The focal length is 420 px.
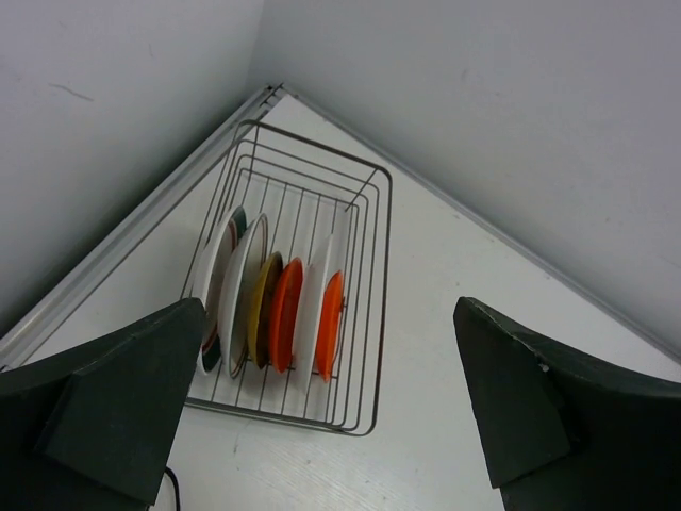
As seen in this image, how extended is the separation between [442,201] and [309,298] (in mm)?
458

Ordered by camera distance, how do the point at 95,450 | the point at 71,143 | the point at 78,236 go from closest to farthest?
1. the point at 95,450
2. the point at 71,143
3. the point at 78,236

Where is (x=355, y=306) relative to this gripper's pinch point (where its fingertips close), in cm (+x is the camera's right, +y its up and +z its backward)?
(2.5, -5.3, -49.9)

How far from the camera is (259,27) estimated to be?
78.1 centimetres

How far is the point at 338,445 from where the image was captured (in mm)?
553

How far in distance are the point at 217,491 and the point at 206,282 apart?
26.7 centimetres

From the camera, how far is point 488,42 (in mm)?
648

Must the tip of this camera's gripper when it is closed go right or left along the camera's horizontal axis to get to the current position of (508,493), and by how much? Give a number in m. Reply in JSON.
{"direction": "right", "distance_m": 0.047}

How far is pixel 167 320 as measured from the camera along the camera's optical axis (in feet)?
0.390

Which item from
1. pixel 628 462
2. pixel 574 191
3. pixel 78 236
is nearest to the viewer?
pixel 628 462

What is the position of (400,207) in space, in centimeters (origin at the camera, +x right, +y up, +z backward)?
(10.6, 10.1, -77.4)

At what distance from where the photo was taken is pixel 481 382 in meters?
0.122

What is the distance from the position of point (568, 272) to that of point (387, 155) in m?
0.472

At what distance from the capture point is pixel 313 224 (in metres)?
0.686

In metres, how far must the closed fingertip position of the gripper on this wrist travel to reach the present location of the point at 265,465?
0.443

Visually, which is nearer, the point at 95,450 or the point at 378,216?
the point at 95,450

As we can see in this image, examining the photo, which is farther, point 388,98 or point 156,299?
point 388,98

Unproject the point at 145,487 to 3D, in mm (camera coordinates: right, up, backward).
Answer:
(-51, -58, -106)

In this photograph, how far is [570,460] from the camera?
74 mm

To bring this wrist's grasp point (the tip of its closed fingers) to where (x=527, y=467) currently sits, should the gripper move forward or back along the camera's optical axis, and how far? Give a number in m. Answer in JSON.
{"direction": "back", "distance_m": 0.058}

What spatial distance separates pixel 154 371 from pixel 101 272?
1.714 ft

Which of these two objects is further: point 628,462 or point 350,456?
point 350,456

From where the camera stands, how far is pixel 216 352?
0.494 metres

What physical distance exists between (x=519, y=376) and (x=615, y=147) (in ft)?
2.460

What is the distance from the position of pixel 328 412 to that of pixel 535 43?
2.049 feet

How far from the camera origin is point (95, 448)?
85 millimetres

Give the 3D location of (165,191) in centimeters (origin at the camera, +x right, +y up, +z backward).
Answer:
(-27.3, 10.8, -63.6)
